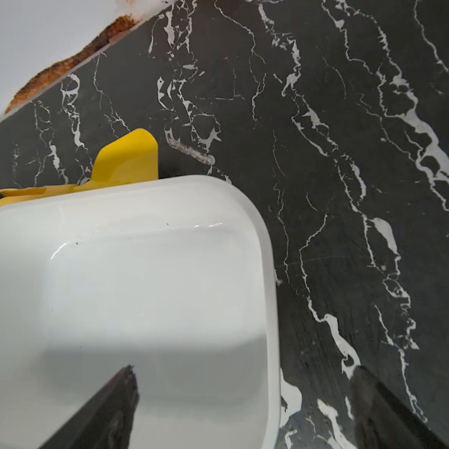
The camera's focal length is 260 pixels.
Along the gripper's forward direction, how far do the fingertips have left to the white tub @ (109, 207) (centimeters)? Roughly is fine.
12 cm
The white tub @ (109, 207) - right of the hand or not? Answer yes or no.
no
